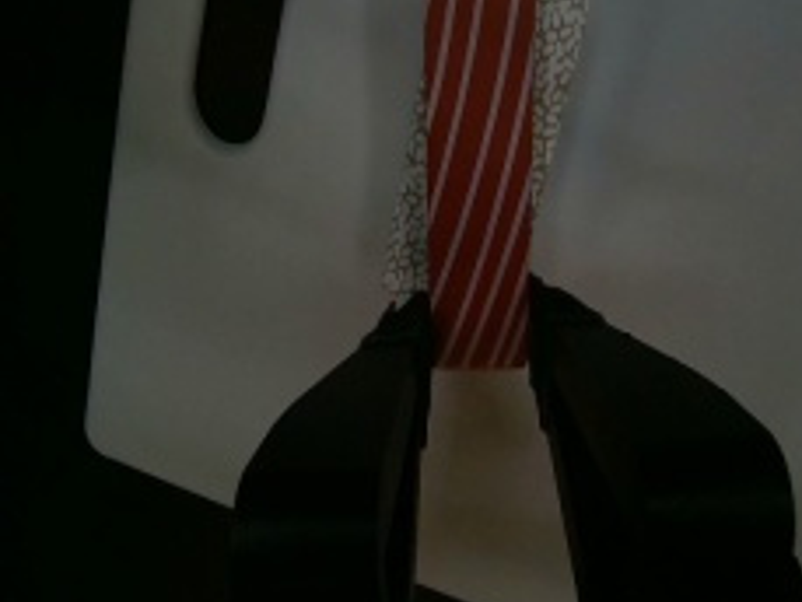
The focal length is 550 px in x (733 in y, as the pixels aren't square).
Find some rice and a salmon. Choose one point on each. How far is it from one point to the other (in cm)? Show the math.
Rice: pixel (551, 99), depth ≈ 14.3 cm
Salmon: pixel (478, 134), depth ≈ 12.9 cm
Offset across the image ≈ 2.2 cm
Depth offset = 14.3 - 12.9 = 1.4 cm
Distance = sqrt(offset across the image^2 + depth offset^2) = sqrt(2.2^2 + 1.4^2) = 2.6 cm
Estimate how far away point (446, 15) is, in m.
0.124
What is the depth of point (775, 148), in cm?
16.0
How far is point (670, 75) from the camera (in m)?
0.158
